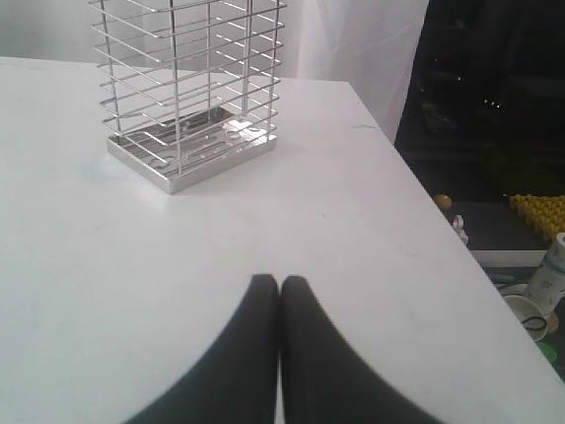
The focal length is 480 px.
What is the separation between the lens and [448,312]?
1.257ft

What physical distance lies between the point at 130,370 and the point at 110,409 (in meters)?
0.027

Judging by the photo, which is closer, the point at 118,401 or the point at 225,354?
the point at 225,354

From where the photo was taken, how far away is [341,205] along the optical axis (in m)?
0.488

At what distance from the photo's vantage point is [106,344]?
1.062 ft

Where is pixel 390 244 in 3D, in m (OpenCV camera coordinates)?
(0.098, 0.029, 0.445)

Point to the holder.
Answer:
(191,66)

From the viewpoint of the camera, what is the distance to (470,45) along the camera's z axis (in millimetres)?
1880

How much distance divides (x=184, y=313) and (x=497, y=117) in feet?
6.619

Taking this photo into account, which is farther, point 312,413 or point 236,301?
point 236,301

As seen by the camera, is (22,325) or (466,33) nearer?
(22,325)

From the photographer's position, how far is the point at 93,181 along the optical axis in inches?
18.59

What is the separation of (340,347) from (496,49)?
6.870ft

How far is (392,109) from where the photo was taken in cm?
85.3

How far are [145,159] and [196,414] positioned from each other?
18.21 inches

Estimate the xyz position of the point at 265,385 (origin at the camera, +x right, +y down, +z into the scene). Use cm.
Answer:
(-0.2, 2.5, 7.2)

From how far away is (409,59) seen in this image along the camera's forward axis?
2.630 feet

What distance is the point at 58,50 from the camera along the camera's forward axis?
748mm
